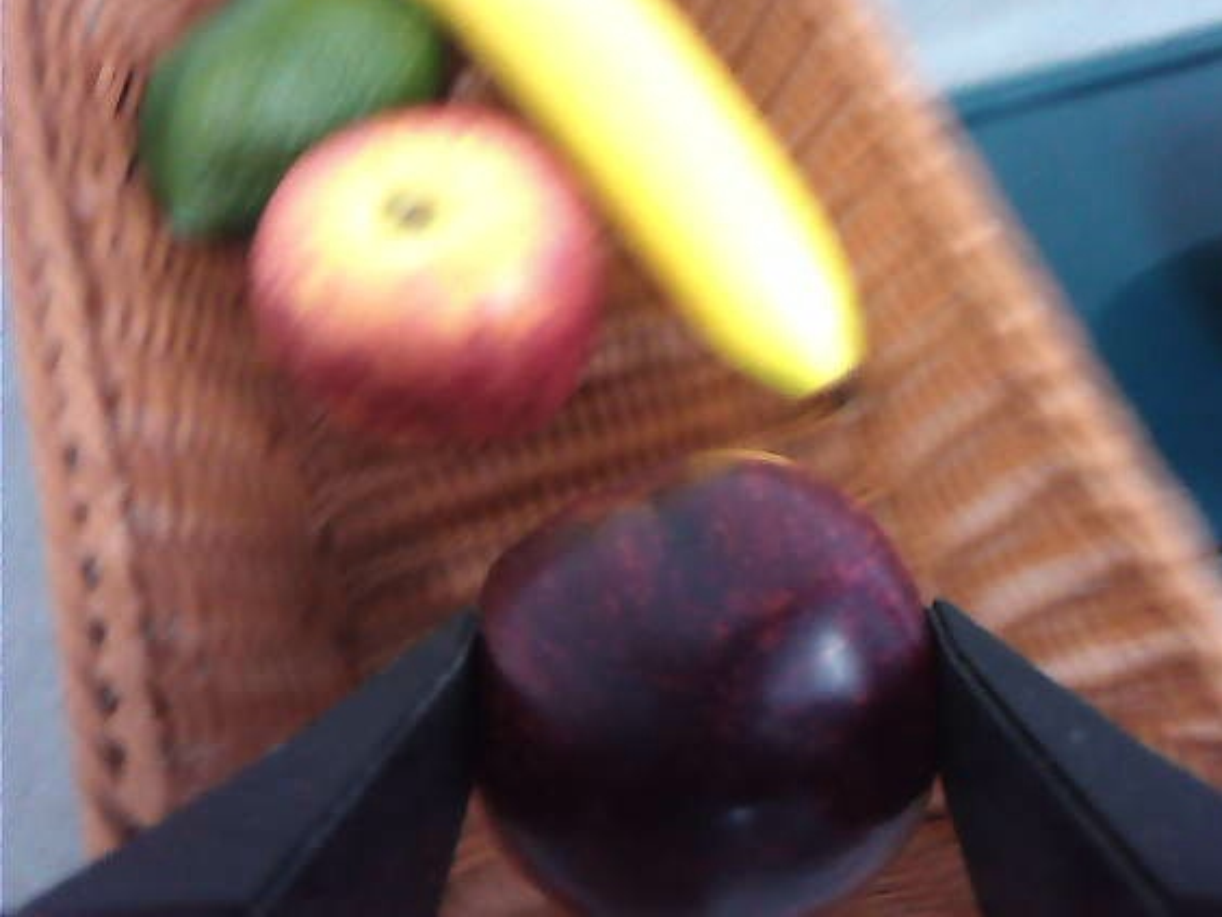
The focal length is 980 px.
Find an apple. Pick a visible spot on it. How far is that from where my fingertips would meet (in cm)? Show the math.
Where the fingertips would meet: at (717, 634), depth ≈ 12.3 cm
Apple: at (423, 267), depth ≈ 18.2 cm
Ahead = object depth - fingertip depth = 18.2 - 12.3 = 5.9 cm
Right of the fingertips ≈ -5.4 cm
Down from the fingertips ≈ -5.4 cm
Total distance = sqrt(ahead^2 + right^2 + down^2) = sqrt(5.9^2 + (-5.4)^2 + (-5.4)^2) = 9.7 cm
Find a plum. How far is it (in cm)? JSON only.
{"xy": [707, 712], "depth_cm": 9.3}
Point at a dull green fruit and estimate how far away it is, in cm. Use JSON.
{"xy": [280, 81], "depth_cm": 21.4}
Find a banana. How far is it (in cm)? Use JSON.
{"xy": [631, 118], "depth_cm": 22.2}
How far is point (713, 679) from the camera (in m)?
0.094
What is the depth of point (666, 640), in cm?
9.6
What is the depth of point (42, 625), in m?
0.226
